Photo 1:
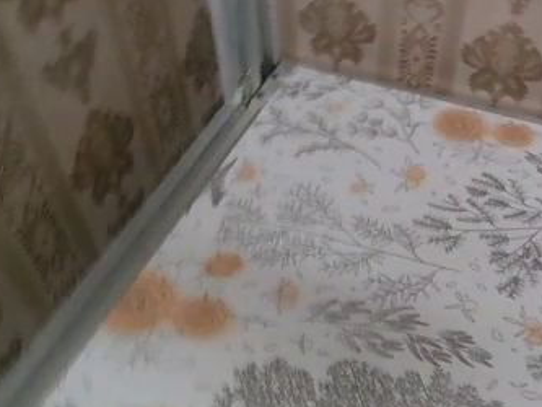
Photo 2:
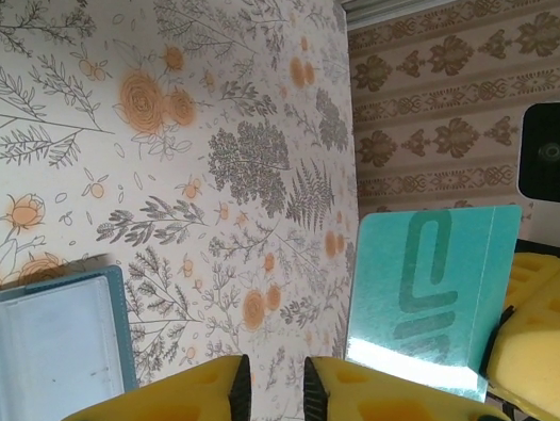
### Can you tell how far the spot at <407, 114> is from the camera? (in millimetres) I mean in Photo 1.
486

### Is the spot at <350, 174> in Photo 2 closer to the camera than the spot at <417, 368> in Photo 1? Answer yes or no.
no

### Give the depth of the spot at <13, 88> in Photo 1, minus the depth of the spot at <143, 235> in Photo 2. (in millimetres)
70

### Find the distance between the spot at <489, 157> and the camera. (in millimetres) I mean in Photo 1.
447

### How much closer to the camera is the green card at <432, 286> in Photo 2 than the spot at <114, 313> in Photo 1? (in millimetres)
273

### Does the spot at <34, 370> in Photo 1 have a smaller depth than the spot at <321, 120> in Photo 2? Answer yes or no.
yes

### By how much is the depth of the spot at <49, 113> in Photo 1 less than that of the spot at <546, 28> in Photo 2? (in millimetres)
254

